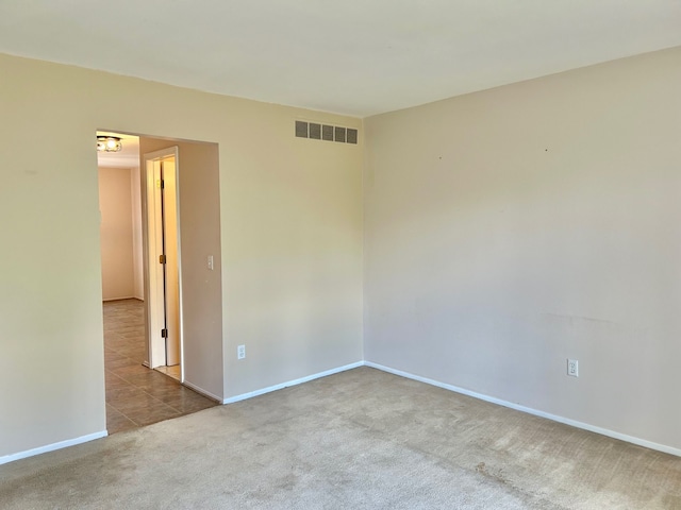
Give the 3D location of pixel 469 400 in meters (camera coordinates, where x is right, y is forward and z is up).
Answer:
(1.02, 3.93, -1.15)

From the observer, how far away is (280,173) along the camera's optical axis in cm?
416

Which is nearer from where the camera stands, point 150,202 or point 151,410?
point 151,410

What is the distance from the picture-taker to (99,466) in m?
2.87

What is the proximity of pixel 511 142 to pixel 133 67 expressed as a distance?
2.64 meters

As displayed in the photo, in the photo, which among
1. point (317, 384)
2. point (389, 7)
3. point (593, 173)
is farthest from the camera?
point (317, 384)

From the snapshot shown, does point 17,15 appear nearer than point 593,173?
Yes

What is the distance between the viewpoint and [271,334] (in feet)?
13.8

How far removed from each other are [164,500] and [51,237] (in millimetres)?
1698

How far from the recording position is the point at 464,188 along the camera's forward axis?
3973 mm

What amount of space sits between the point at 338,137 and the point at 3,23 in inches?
107

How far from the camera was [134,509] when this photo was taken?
244cm

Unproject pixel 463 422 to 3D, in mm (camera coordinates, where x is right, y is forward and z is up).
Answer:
(863, 3484, -1177)

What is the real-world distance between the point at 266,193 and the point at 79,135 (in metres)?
1.43

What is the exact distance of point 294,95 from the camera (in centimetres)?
383

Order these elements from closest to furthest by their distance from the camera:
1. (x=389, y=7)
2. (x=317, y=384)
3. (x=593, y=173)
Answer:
(x=389, y=7) < (x=593, y=173) < (x=317, y=384)

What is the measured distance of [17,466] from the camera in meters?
2.88

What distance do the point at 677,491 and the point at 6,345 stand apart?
379 centimetres

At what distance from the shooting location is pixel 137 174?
9.04 meters

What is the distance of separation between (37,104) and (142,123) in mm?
615

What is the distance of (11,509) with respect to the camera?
8.05ft

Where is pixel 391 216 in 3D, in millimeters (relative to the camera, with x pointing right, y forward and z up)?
(465, 4566, 358)
